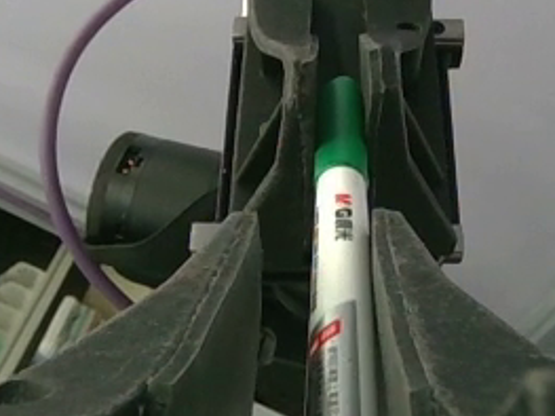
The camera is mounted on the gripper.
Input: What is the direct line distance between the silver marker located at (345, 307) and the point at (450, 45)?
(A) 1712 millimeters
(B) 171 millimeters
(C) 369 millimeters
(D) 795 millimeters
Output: B
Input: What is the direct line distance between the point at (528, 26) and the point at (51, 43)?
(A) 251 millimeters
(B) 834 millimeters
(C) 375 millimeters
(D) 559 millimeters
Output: C
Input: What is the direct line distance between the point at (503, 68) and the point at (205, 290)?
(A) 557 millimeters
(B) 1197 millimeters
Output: A
